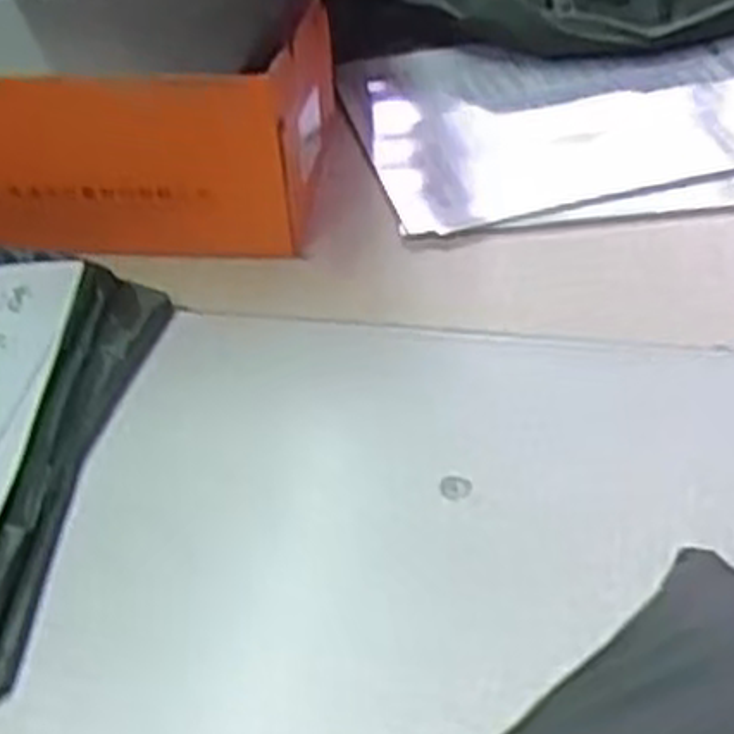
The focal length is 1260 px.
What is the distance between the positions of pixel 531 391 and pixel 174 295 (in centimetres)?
21.4

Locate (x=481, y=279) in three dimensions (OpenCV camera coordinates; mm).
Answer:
(63, -48, 714)

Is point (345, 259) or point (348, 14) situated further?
point (348, 14)

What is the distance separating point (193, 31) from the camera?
763 mm

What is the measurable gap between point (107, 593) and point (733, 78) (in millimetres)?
592

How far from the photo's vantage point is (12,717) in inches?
19.81

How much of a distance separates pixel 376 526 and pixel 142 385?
0.499ft

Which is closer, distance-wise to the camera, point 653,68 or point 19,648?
point 19,648

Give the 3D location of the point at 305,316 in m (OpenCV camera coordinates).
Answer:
(-0.034, -0.028, 0.701)

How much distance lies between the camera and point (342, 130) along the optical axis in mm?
829

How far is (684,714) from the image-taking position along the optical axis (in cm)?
40.4

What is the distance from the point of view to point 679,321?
0.675m

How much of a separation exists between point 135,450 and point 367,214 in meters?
0.239

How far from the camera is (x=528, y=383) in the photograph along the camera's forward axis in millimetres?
640

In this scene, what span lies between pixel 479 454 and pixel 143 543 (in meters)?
0.164

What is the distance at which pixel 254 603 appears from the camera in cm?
55.2

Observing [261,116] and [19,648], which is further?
[261,116]

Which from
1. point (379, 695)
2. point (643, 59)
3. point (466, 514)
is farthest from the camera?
point (643, 59)

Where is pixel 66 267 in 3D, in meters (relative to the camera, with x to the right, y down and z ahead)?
(-0.167, -0.055, 0.697)

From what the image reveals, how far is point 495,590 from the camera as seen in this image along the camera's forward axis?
21.48 inches

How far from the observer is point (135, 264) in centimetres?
73.9

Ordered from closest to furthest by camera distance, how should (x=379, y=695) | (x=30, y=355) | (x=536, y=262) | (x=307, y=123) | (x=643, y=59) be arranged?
1. (x=379, y=695)
2. (x=30, y=355)
3. (x=536, y=262)
4. (x=307, y=123)
5. (x=643, y=59)

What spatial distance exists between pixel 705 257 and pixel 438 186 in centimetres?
16.5
